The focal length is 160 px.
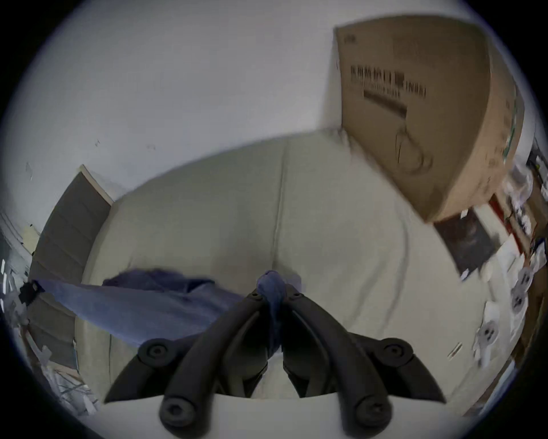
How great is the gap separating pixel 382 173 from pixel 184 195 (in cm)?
67.1

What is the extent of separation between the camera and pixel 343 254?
11.66 inches

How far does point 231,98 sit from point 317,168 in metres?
0.455

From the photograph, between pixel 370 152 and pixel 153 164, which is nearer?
pixel 370 152

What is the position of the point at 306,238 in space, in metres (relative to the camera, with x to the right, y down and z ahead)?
(0.069, 0.039, 0.335)

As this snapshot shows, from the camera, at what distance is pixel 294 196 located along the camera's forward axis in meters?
0.417

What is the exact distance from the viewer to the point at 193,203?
19.26 inches

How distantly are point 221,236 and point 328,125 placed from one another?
678 millimetres

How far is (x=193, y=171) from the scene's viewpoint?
0.628 metres

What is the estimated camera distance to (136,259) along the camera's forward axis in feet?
1.286

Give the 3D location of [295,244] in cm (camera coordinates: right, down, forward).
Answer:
(4.5, 5.2, 33.1)

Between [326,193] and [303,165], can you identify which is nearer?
[326,193]

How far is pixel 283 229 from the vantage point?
1.183ft

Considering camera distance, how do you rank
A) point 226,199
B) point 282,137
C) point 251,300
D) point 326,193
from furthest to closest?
point 282,137 > point 226,199 > point 326,193 > point 251,300

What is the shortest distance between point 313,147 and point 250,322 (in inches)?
24.03

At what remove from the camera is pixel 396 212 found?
0.326 meters

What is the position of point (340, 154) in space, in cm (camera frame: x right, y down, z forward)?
(23.0, -22.8, 50.7)

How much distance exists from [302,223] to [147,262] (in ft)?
1.490

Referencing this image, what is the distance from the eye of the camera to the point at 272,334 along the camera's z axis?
87mm

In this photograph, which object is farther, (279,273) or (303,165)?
(303,165)

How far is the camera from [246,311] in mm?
77

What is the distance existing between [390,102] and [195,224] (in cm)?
65.4

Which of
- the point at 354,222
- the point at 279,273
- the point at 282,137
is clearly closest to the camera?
the point at 279,273
